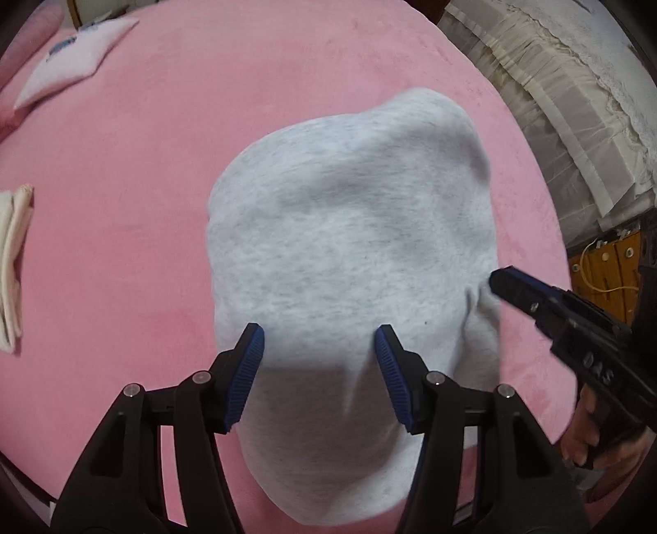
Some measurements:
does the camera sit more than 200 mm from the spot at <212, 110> yes
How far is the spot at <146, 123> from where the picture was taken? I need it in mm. around 356 mm
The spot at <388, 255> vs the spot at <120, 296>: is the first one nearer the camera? yes
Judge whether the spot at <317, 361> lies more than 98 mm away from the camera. yes
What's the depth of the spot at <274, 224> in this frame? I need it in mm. around 143 mm
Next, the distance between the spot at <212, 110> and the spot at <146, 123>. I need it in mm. around 152 mm
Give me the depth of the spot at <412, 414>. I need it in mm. around 69 mm
